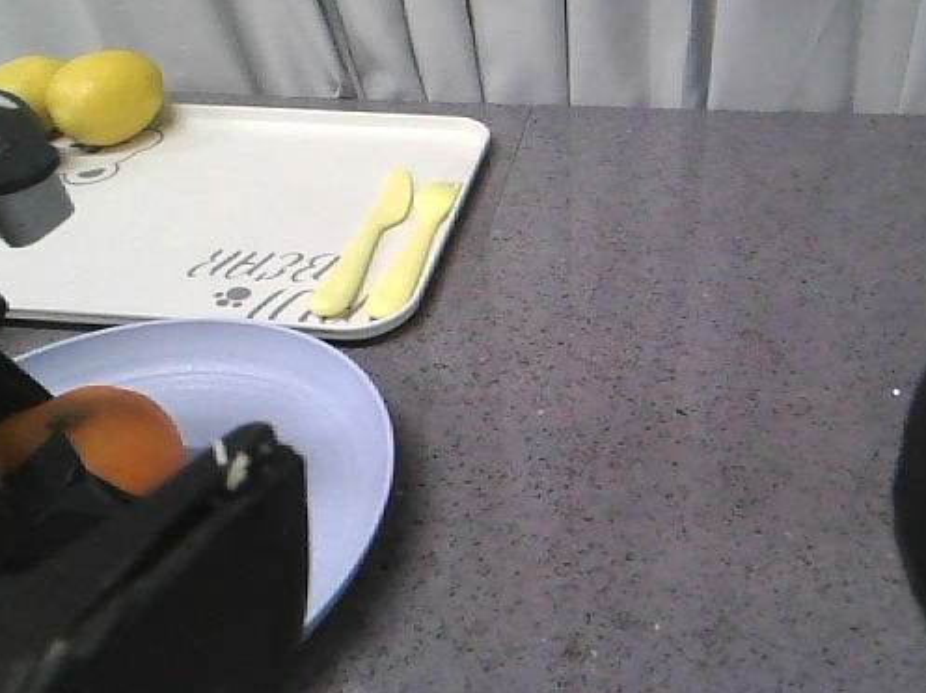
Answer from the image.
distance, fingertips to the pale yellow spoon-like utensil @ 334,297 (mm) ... 416
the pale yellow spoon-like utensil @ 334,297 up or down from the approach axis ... down
